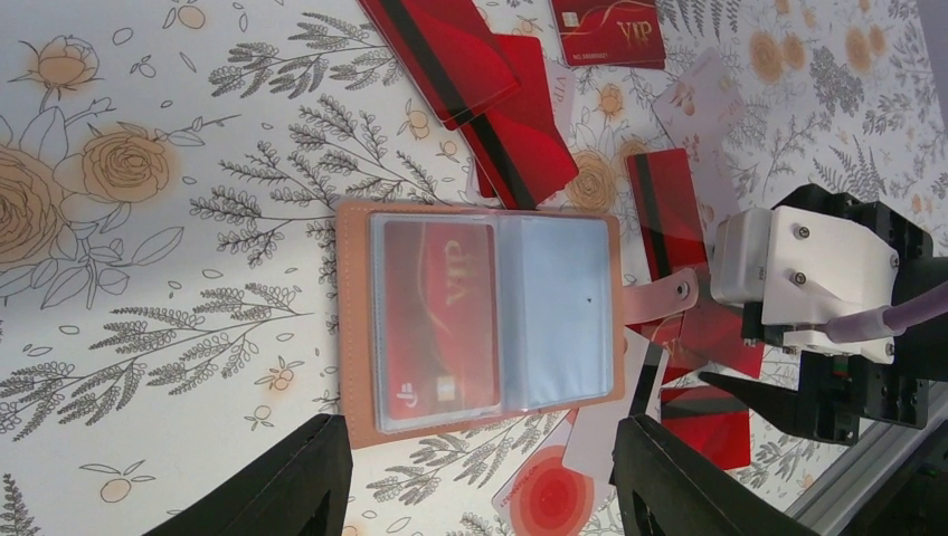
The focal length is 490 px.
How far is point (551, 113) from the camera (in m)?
0.266
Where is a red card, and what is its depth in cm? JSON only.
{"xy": [610, 34], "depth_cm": 29.3}
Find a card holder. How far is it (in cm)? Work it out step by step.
Pixel: (482, 315)
Edge pixels: (478, 209), (483, 421)
Size in the image = √((483 − 478)² + (421 − 209)²) = 212 px
Actual size ≈ 9.9 cm
Distance = focal length × actual size ÷ size in the image = 490 × 9.9 ÷ 212 = 22.9 cm
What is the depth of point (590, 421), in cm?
26.7
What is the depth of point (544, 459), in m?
0.252
